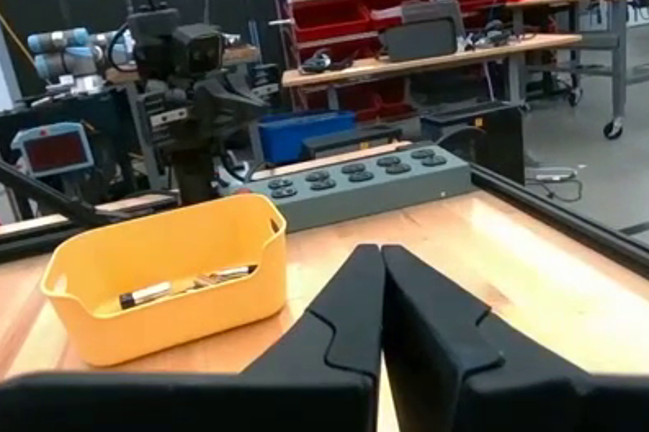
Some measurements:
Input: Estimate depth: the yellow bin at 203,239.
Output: around 551 mm
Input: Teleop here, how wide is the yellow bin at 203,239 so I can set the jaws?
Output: around 189 mm
